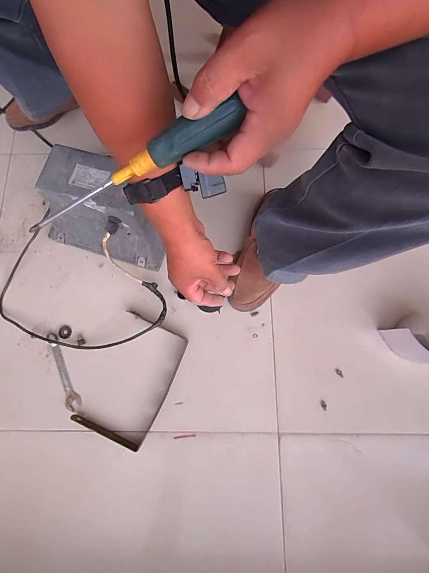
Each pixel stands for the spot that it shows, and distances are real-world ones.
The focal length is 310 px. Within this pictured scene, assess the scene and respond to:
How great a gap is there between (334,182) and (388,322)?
39.4 centimetres

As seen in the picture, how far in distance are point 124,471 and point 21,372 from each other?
275mm

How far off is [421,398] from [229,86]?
0.659 m

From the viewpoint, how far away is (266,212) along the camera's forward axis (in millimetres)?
520

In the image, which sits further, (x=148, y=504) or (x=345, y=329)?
(x=345, y=329)

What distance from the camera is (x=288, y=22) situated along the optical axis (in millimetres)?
185

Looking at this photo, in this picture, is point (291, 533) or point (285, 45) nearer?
point (285, 45)

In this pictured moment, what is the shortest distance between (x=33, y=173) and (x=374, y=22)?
726 millimetres

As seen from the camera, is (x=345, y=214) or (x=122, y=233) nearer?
(x=345, y=214)

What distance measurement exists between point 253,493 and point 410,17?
2.187 ft

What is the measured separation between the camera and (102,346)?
2.007 ft

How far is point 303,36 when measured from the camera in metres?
0.191

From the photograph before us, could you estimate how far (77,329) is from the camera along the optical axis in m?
0.622

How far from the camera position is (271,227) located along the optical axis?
524 mm

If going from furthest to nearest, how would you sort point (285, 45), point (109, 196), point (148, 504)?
point (148, 504) → point (109, 196) → point (285, 45)

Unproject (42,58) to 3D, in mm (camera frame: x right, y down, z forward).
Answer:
(-289, -383, 472)

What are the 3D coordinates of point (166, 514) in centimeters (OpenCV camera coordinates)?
(-8.5, 39.3, 56.1)

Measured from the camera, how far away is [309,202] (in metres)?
0.432

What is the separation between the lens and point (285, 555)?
21.92 inches

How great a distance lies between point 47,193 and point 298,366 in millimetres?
564

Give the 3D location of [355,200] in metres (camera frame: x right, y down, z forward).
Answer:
(0.154, -0.097, 0.340)

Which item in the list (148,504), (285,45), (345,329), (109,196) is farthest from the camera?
(345,329)

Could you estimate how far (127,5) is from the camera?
0.719 ft
